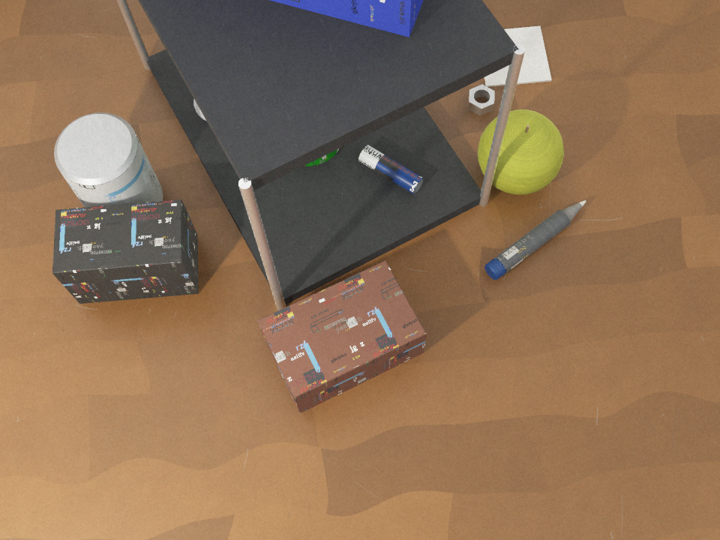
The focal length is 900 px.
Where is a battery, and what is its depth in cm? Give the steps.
Pixel: (391, 169)
Edges: (362, 152), (420, 187)
Apparent size = sqrt((420 - 362)**2 + (187 - 152)**2) = 68 px
Physical size ~ 6.8 cm
Depth = focal length * physical size / apparent size = 900 * 6.8 / 68 = 90.0 cm
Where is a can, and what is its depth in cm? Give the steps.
Pixel: (106, 162)
Edges: (80, 117), (122, 203)
Apparent size = sqrt((122 - 80)**2 + (203 - 117)**2) = 96 px
Physical size ~ 8.4 cm
Depth = focal length * physical size / apparent size = 900 * 8.4 / 96 = 78.8 cm
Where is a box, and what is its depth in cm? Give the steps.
Pixel: (126, 251)
Edges: (53, 257), (197, 245)
Apparent size = sqrt((197 - 53)**2 + (257 - 245)**2) = 144 px
Physical size ~ 13.0 cm
Depth = focal length * physical size / apparent size = 900 * 13.0 / 144 = 81.2 cm
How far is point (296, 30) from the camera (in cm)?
66.5
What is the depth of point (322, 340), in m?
0.772
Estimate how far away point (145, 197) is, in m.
0.841
